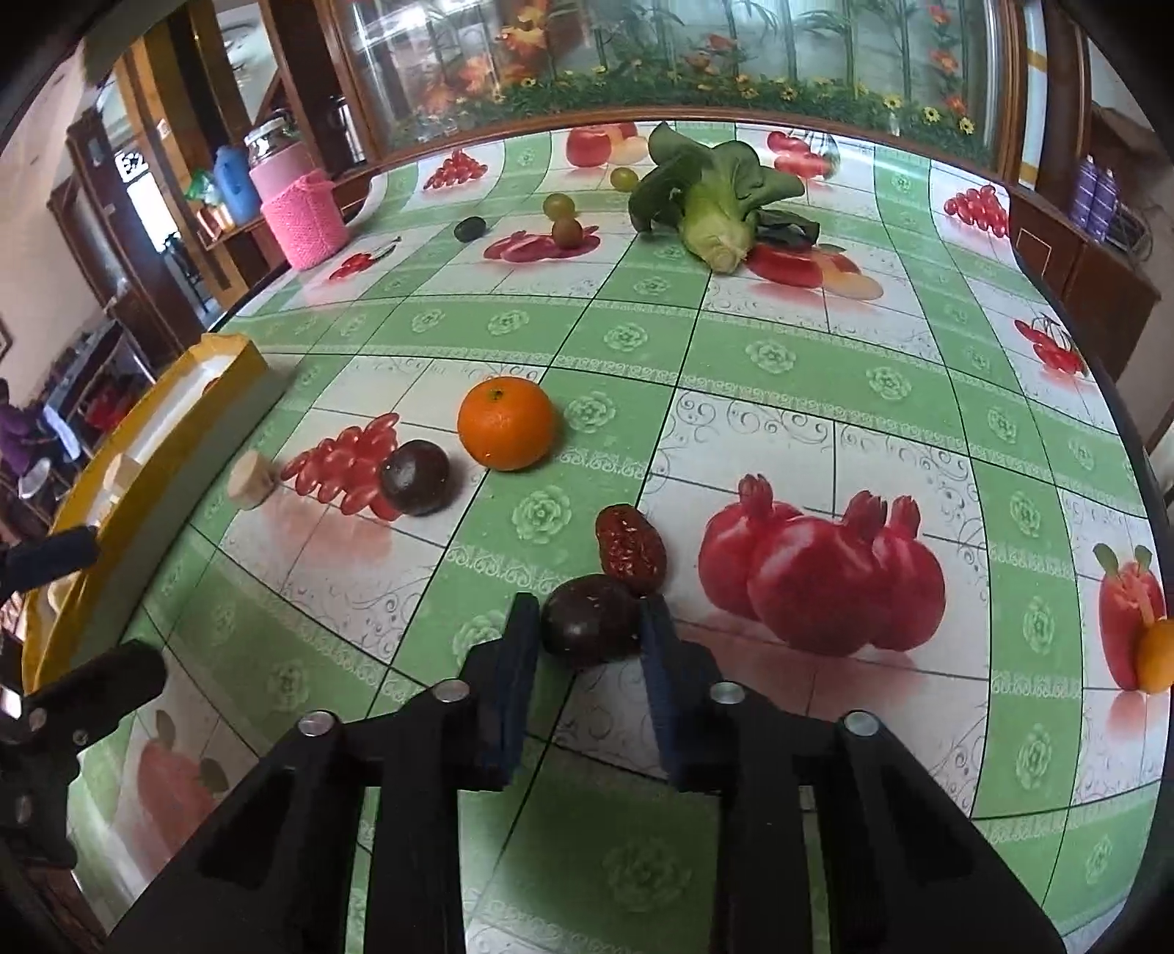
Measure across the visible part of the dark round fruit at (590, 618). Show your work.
Real span ≈ 2.5 cm
Opposite edges: (589, 575), (593, 666)
Apparent span = √((593 − 589)² + (666 − 575)²) = 91 px
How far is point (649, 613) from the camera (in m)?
0.109
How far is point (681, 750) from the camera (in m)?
0.067
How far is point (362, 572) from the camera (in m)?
0.152
